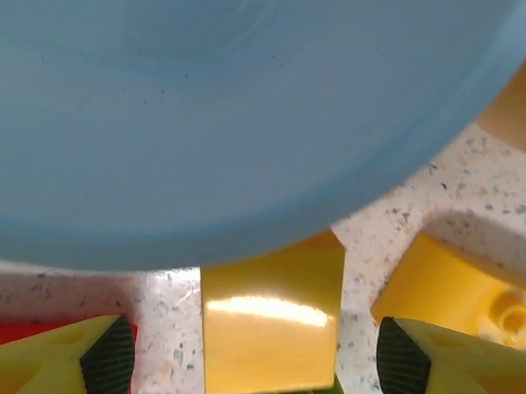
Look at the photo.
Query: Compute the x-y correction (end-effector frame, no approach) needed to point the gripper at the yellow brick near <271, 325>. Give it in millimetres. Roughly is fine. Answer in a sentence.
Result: Move 4 millimeters to the right and 1 millimeter up to align with the yellow brick near <271, 325>.
